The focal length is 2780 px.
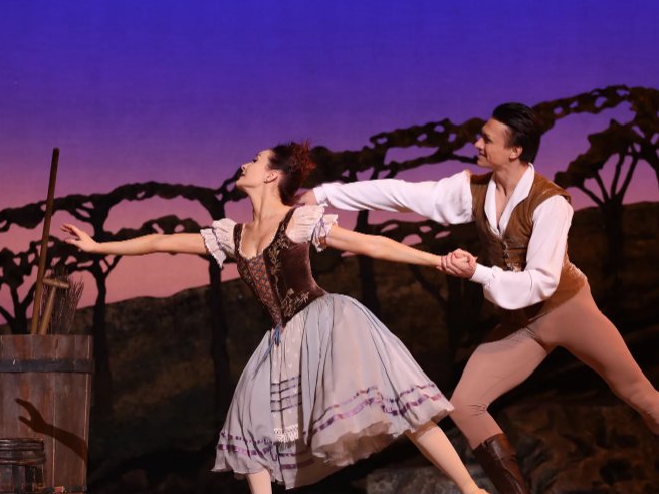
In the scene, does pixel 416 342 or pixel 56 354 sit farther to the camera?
pixel 416 342

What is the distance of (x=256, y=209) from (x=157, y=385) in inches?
437

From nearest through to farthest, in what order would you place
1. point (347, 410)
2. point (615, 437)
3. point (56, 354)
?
point (347, 410), point (56, 354), point (615, 437)

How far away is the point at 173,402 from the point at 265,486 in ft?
37.6

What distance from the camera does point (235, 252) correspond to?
35.5ft

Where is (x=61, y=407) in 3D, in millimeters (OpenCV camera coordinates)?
(-1248, 747, 12959)

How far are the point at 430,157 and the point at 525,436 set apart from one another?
3013 millimetres

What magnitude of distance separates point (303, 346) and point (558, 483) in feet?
20.6

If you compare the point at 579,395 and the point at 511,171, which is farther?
the point at 579,395

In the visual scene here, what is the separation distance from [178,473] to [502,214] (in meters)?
10.3

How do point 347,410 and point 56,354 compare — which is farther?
point 56,354

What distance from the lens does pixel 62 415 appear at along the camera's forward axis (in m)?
13.0

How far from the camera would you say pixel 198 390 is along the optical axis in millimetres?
21933

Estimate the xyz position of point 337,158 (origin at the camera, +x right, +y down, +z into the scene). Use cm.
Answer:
(5, -63, 1974)

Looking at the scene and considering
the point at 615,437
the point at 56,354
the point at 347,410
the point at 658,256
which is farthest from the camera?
the point at 658,256

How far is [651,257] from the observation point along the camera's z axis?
20.6m

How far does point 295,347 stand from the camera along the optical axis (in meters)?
10.3

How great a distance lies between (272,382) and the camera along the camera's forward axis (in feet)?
34.0

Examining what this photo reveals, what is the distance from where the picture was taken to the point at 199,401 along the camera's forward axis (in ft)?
71.5

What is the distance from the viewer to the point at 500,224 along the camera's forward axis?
10.6 meters

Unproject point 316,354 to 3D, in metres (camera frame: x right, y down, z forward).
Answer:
(-0.05, 0.40, 10.22)

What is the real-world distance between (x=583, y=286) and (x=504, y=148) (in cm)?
63

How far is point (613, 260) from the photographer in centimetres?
2019
